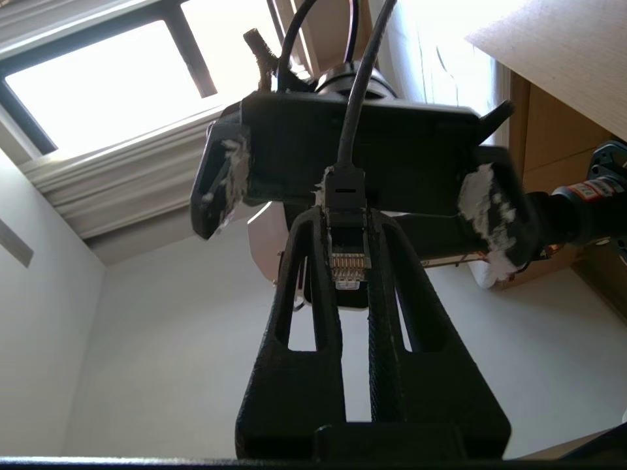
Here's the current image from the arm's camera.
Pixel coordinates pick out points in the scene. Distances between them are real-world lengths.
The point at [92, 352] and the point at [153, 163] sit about 1.19 meters from each other.
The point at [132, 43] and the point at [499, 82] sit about 2.08 meters from each other.
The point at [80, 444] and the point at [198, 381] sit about 0.63 meters from each other.
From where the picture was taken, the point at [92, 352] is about 2.45 meters away.
